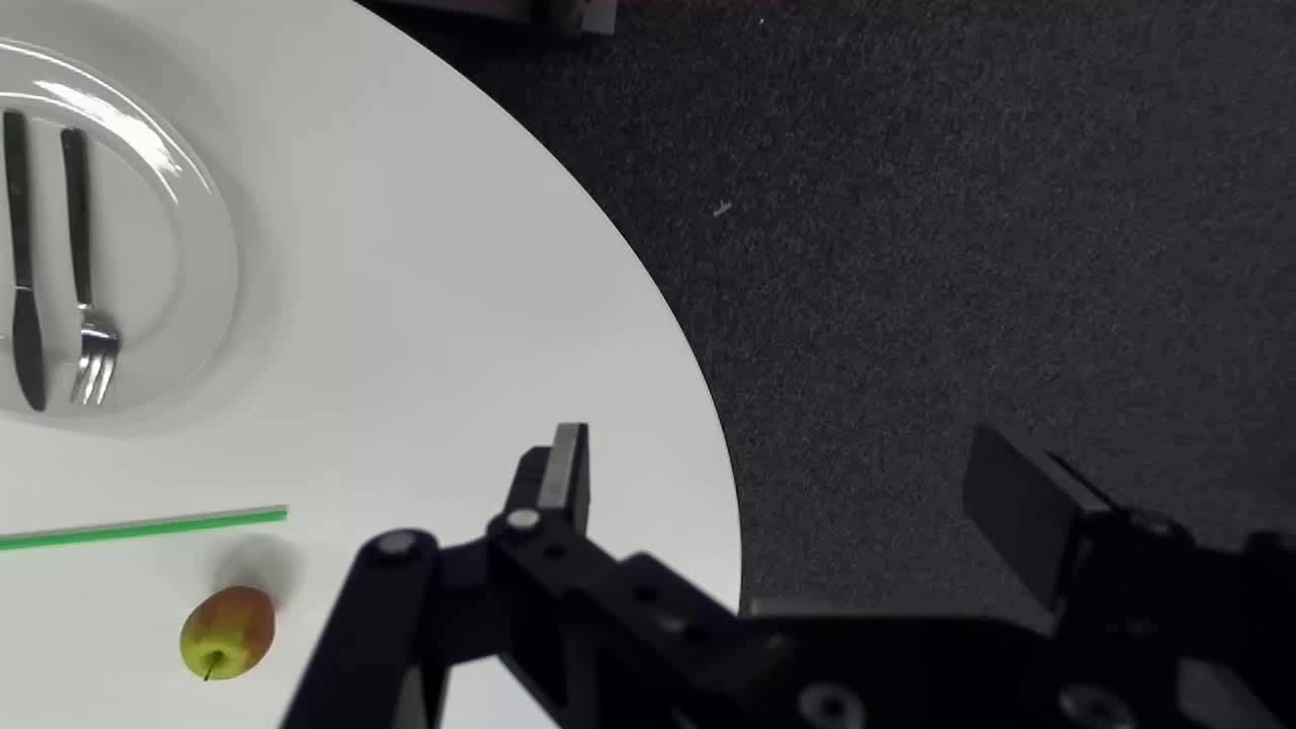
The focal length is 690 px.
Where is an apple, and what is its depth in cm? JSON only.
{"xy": [227, 634], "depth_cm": 54.6}
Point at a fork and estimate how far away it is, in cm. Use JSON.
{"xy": [101, 340], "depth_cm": 49.6}
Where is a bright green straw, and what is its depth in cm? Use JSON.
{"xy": [263, 514], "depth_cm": 57.9}
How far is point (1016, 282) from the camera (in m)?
1.454
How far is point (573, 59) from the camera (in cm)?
118.8
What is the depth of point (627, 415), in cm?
59.9
